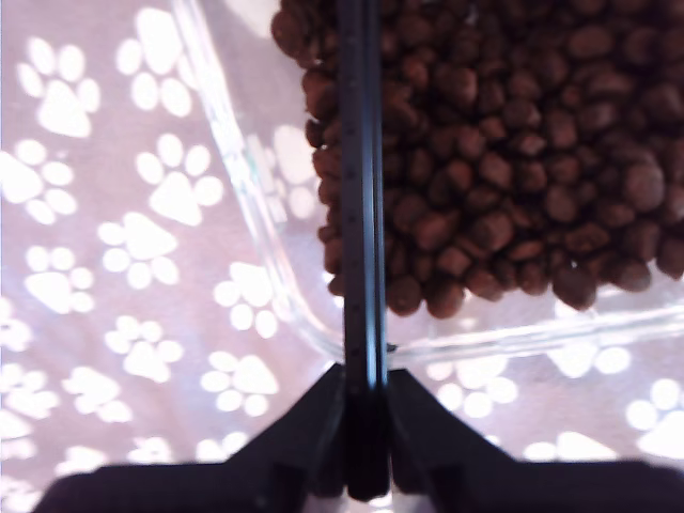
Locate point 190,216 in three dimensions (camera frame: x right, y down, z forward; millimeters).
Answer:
(-59, -17, 181)

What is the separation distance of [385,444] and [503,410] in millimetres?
102

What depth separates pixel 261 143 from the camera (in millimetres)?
166

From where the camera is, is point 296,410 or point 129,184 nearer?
point 296,410

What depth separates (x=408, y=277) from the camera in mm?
123

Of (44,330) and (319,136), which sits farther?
(44,330)

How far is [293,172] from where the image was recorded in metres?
0.168

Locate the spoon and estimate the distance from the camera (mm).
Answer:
[362, 213], 99 mm

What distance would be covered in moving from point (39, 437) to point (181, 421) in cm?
8.5

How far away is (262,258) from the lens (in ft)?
0.598

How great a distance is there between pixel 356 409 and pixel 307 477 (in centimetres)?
2.6

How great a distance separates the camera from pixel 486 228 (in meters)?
0.112

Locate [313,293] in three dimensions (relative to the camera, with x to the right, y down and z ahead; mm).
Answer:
(-14, 12, 183)

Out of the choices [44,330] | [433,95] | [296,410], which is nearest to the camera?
[296,410]

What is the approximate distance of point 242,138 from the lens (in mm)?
167

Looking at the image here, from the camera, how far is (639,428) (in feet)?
0.578

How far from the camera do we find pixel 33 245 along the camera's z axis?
0.200 metres

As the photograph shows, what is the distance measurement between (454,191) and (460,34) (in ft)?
0.118
